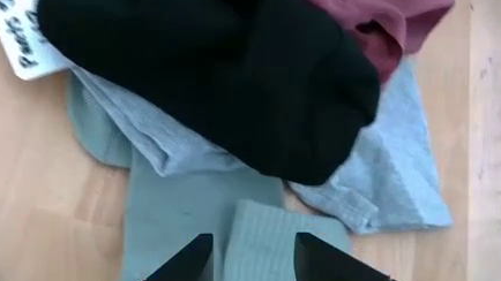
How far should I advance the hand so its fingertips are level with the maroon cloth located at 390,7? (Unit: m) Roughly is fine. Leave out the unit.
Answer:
0.12
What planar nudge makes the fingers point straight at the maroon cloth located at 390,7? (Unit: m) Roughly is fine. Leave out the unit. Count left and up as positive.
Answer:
(-0.08, +0.07)
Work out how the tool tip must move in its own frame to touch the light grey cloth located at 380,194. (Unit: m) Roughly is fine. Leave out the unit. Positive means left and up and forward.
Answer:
(-0.09, -0.03, +0.12)
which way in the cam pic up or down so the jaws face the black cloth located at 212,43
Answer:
up
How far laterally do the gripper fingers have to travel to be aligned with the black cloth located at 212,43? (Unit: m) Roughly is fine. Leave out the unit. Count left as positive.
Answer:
+0.01
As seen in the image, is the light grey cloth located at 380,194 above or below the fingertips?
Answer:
above
